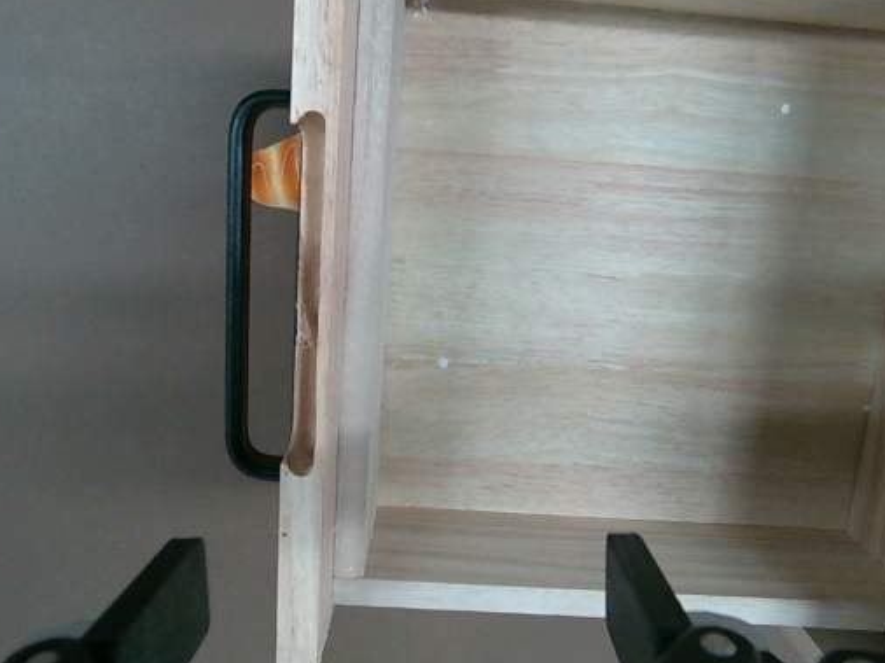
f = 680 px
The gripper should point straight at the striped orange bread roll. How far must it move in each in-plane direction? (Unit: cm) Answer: Left 11.8 cm, then up 8.0 cm
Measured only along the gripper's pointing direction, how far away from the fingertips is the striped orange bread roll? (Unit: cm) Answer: 36.2 cm
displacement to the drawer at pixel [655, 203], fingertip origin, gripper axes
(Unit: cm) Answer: Right 11.3 cm, then up 6.9 cm, then forward 18.5 cm
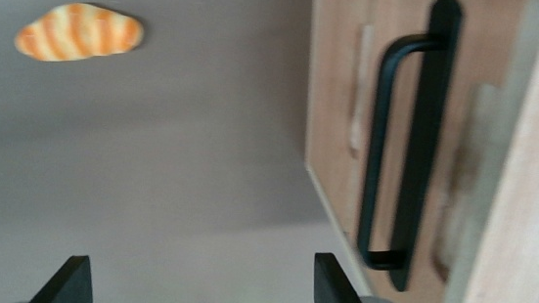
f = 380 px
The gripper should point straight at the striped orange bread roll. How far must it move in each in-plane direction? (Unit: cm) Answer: Left 15.3 cm, then up 10.7 cm
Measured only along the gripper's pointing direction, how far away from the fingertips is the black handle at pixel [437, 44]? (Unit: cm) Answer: 5.3 cm
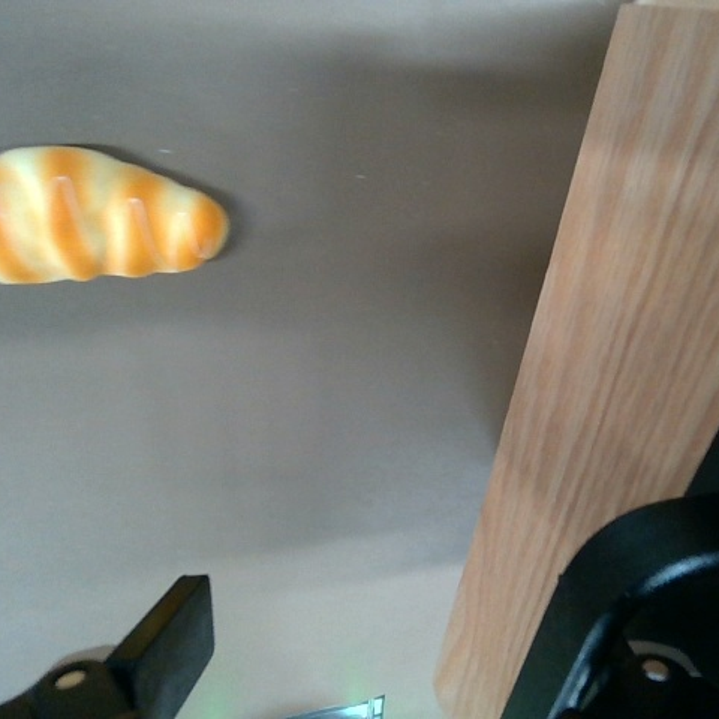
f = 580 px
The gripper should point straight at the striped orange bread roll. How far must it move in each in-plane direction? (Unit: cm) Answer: Left 15.5 cm, then up 10.4 cm
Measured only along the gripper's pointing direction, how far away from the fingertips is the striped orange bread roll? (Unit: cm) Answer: 10.8 cm
